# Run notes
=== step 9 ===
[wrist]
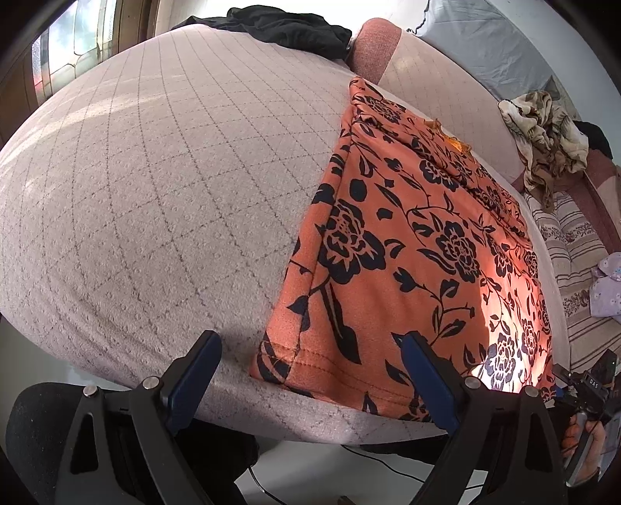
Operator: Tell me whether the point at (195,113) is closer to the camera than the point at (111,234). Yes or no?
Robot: No.
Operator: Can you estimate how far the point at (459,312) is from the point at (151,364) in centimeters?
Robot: 22.5 centimetres.
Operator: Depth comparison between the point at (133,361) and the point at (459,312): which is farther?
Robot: The point at (459,312).
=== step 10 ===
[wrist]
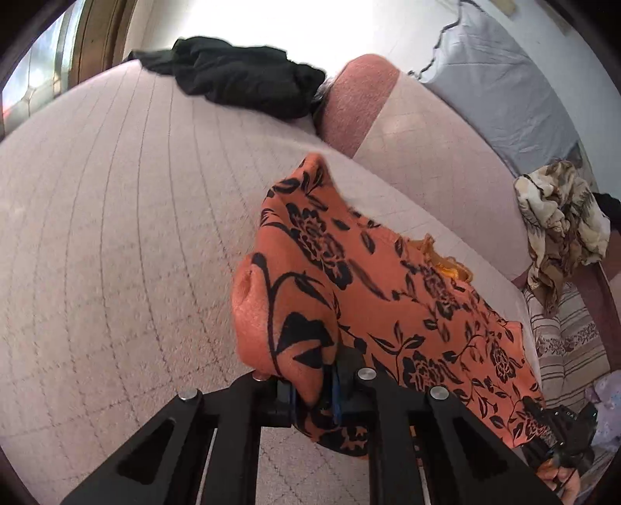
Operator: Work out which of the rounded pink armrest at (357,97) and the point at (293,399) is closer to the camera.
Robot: The point at (293,399).
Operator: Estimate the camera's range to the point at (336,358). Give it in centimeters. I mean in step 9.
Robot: 12.2 centimetres.
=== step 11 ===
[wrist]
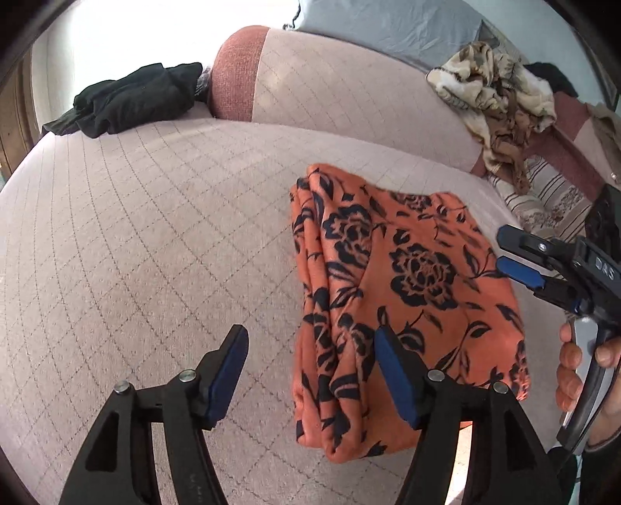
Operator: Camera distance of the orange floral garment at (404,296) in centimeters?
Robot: 15.3 centimetres.
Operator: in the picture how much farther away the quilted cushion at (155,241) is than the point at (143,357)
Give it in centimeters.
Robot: 5.1 centimetres.
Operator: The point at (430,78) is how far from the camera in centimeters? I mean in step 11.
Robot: 37.1 centimetres.
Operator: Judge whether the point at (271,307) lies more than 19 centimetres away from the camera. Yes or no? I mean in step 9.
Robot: No.
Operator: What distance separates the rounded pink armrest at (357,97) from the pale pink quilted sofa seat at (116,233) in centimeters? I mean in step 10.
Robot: 42.9 centimetres.
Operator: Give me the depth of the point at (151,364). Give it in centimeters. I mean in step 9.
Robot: 9.5 centimetres.
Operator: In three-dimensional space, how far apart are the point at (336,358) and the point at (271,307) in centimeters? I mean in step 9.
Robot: 4.5 centimetres.
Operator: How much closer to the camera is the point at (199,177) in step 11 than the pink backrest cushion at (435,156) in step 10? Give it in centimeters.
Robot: 16.6 centimetres.
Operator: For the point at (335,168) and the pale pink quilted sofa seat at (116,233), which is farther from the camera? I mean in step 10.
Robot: The point at (335,168).
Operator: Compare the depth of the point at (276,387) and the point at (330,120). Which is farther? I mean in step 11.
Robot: The point at (330,120).
